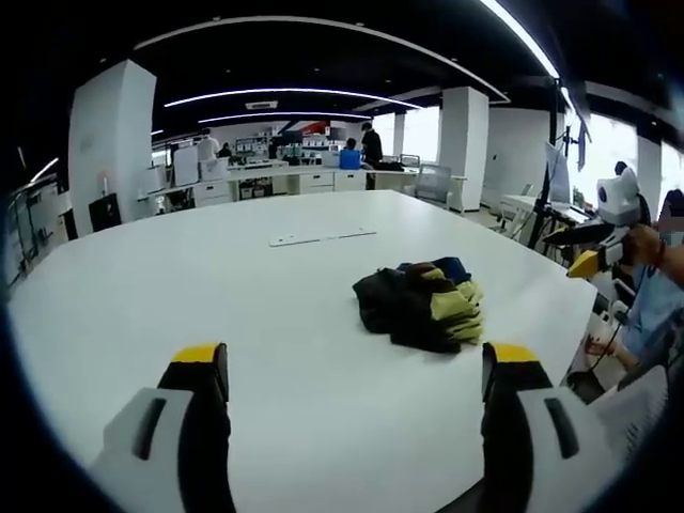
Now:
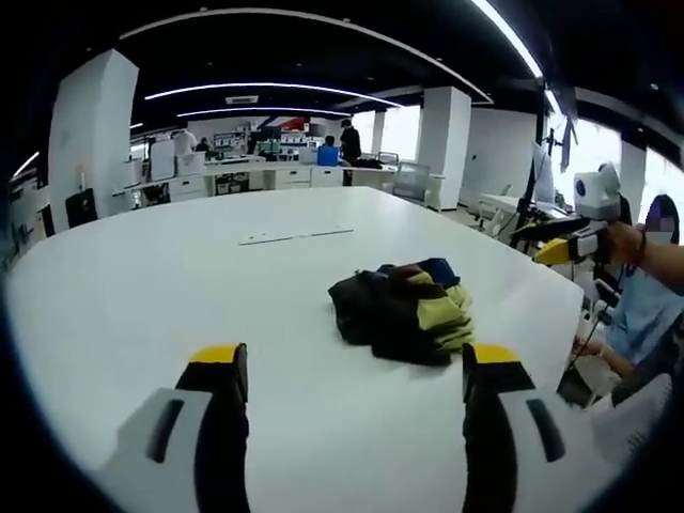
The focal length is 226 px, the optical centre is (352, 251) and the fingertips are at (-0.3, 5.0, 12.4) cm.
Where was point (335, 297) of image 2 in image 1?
[358, 292]
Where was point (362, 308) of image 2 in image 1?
[384, 301]
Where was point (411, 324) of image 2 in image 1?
[425, 315]
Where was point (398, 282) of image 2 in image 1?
[413, 278]
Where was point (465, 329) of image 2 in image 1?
[474, 321]
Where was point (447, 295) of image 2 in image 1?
[457, 289]
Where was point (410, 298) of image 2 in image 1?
[425, 292]
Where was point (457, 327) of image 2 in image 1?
[467, 319]
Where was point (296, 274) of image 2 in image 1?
[323, 272]
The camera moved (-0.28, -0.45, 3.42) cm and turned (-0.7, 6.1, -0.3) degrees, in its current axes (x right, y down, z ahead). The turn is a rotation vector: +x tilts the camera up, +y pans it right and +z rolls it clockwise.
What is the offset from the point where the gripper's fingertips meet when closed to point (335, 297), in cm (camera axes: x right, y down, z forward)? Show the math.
Match in image 1: (358, 292)
Lens distortion: small
Without the rotation = (358, 292) rotated by (0.7, -6.1, 0.3) degrees = (334, 289)
Parallax in y = 289 − 297 = -8 px, too small to triangulate
Depth by eye ≈ 30.4 cm
Right of the camera ≈ -2.4 cm
Down from the camera ≈ 6.3 cm
From the fingertips = (right, down, depth) − fingertips = (-2.4, 6.3, 30.4) − (-0.3, 5.0, 12.4) = (-2.1, 1.3, 18.0) cm
Is that point where the fingertips would close? no
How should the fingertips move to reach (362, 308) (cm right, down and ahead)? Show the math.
Match in image 1: (384, 301)
Lens distortion: small
Without the rotation = (384, 301) rotated by (0.7, -6.1, 0.3) degrees = (359, 298)
Parallax in y = 298 − 308 = -10 px
Pixels from centre = 298 − 251 = 47 px
Depth = (focal length × move down − pixels from centre × move ahead) ÷ parallax = (226 × (-0.45) − 47 × 3.42) ÷ (-10) = (-101.7 − 160.74) ÷ (-10) = -262.44 ÷ (-10) = 26.2 cm
Right of the camera ≈ 1.3 cm
Down from the camera ≈ 6.8 cm
From the fingertips = (right, down, depth) − fingertips = (1.3, 6.8, 26.2) − (-0.3, 5.0, 12.4) = (1.6, 1.8, 13.8) cm
Is that point where the fingertips would close? no
